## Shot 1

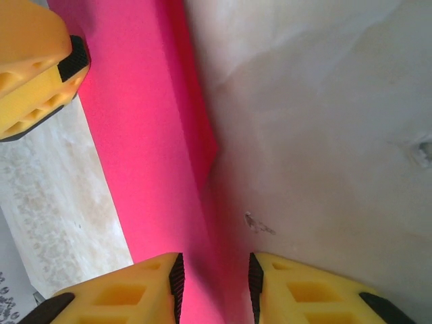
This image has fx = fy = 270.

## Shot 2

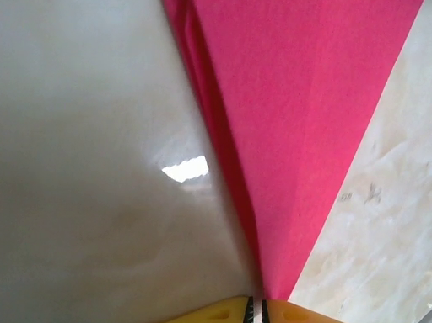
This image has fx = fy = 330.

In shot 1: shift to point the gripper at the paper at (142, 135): 3 cm to the left; 3 cm up
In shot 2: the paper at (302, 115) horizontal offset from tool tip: 1 cm to the right
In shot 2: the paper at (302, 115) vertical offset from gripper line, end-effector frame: 5 cm up
